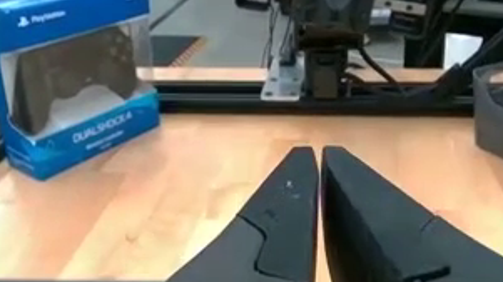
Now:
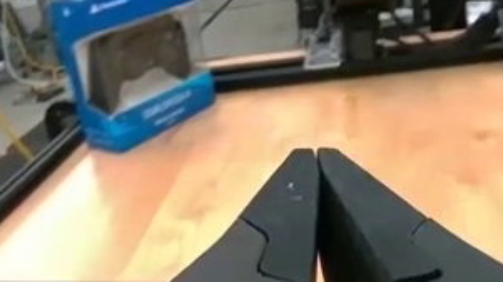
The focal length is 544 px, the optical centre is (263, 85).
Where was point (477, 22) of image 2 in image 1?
[451, 71]
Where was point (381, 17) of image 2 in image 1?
[350, 53]
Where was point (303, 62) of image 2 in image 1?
[261, 89]
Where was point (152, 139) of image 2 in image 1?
[82, 163]
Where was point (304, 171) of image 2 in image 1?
on the gripper
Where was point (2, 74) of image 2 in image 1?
out of view
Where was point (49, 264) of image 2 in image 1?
out of view
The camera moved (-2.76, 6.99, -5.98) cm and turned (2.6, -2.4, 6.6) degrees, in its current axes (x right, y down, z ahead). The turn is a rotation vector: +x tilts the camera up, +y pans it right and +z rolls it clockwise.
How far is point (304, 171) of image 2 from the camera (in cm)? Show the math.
In image 1: it moves with the camera, so can't triangulate
Depth ≈ 9.3 cm
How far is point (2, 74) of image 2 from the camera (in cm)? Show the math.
In image 1: out of view, so can't triangulate
Depth ≈ 457.9 cm
